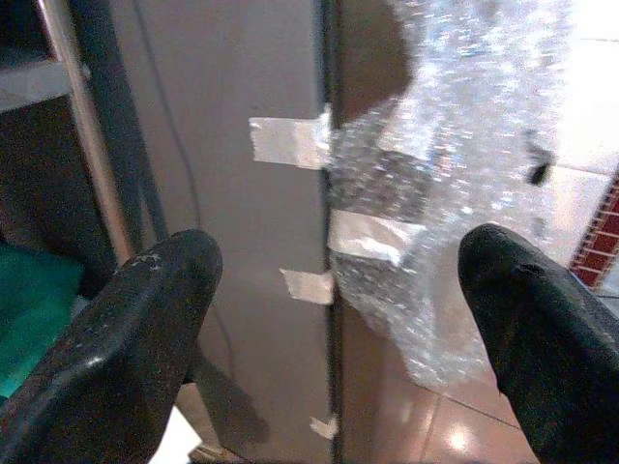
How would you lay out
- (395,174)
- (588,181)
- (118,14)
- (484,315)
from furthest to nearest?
1. (588,181)
2. (118,14)
3. (395,174)
4. (484,315)

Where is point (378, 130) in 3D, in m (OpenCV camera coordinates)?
(0.041, -0.062, 0.248)

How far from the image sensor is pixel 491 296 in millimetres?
84

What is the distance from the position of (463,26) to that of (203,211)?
0.279 metres

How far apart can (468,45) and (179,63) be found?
21.4 cm

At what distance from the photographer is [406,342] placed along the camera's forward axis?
33.4 centimetres

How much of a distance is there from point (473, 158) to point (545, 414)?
0.212m

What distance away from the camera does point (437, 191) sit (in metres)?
0.259

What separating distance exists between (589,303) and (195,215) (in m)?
0.380

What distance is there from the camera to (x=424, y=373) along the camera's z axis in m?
0.363

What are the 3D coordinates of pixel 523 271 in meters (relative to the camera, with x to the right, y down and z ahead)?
(0.040, 0.008, 0.074)

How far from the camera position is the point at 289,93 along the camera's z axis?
0.901 feet

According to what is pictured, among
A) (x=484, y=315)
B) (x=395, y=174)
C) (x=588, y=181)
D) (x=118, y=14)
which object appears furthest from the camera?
(x=588, y=181)

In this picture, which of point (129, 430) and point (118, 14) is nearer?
point (129, 430)

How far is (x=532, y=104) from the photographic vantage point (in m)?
0.251

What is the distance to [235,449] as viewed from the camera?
80.6cm

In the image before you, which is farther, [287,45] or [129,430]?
[287,45]

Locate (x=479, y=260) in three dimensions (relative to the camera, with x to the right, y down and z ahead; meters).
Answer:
(0.038, 0.007, 0.091)

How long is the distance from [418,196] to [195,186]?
22.0cm

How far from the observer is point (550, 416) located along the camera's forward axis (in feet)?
0.212

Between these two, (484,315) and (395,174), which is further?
(395,174)

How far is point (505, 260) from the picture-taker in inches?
3.19
